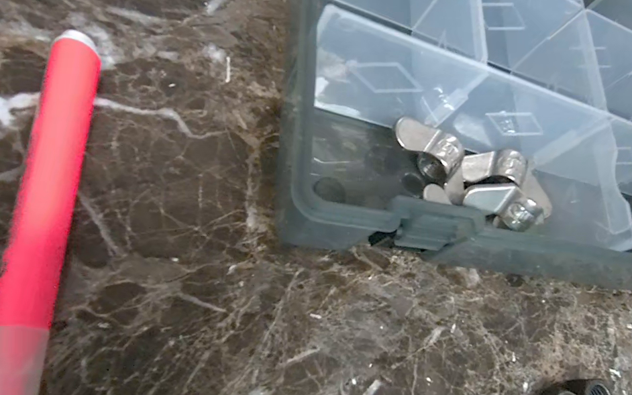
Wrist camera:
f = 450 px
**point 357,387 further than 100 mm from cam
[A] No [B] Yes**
B

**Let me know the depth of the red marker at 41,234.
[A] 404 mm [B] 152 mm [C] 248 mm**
B

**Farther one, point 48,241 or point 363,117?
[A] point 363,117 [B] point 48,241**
A

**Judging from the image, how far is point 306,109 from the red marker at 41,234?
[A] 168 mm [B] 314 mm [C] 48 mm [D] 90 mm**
D

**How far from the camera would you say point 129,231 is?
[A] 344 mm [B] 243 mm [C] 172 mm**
C

